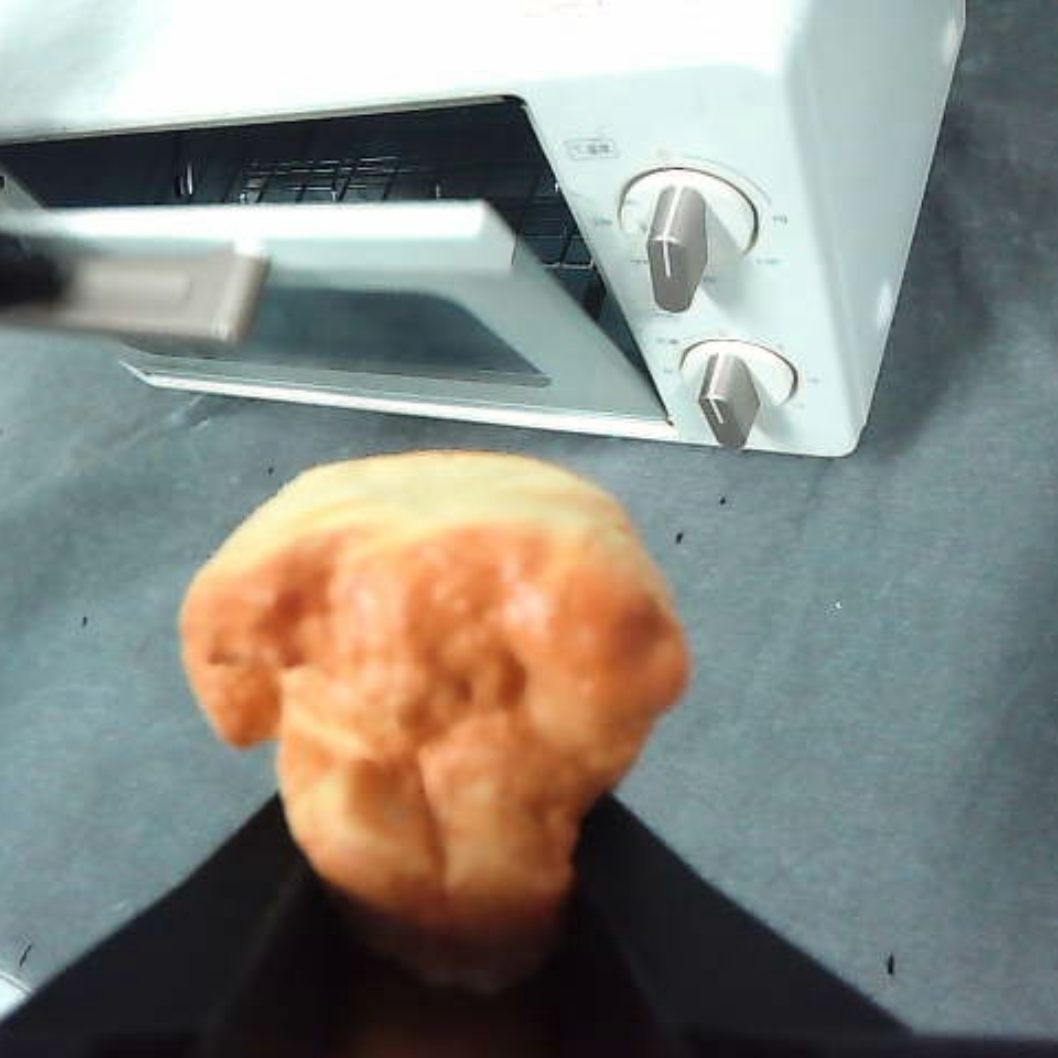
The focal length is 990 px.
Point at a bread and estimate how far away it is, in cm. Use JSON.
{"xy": [450, 633], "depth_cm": 8.0}
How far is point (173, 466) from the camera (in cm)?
54.0
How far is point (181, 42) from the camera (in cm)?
32.1
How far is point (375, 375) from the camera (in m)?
0.45
